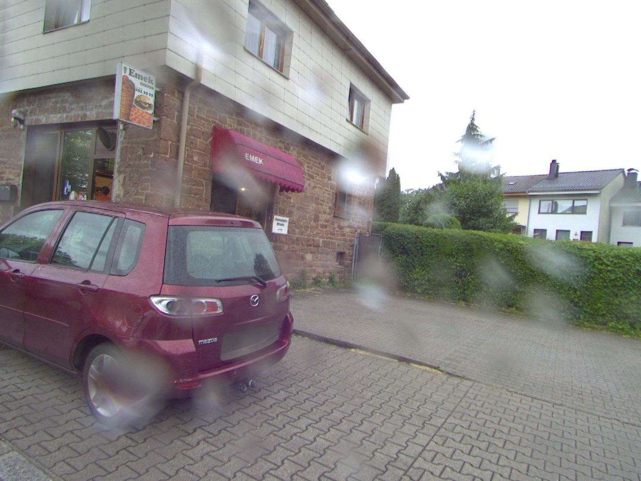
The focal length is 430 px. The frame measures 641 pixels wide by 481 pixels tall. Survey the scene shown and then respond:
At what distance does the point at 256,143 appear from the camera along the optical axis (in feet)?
29.5

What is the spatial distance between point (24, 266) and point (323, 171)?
9.46m

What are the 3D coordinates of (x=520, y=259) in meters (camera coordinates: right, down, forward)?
(5.42, 0.49, 11.38)

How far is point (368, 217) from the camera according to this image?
50.0 feet

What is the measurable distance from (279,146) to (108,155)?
12.3 feet

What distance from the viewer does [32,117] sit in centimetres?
976

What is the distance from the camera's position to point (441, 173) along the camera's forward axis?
1099 inches

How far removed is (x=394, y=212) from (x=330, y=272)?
2743 centimetres

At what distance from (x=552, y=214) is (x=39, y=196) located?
39.8 meters

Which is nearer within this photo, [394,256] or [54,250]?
[54,250]

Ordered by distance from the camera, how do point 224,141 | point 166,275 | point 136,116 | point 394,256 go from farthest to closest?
point 394,256 → point 224,141 → point 136,116 → point 166,275

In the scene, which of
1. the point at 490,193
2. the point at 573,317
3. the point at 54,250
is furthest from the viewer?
the point at 490,193

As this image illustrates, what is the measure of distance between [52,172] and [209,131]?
3.94 metres

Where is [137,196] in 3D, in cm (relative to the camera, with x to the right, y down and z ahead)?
(-329, -76, 782)

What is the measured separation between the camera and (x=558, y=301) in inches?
430

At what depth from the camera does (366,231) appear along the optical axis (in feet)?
49.8

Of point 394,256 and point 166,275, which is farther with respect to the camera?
point 394,256

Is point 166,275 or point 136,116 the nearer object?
point 166,275

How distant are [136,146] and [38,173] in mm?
3747

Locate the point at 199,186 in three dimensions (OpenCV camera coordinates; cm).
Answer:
(-234, -100, 838)

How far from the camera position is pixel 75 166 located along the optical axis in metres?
9.36

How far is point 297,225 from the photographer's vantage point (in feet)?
37.6

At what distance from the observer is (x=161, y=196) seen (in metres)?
7.62
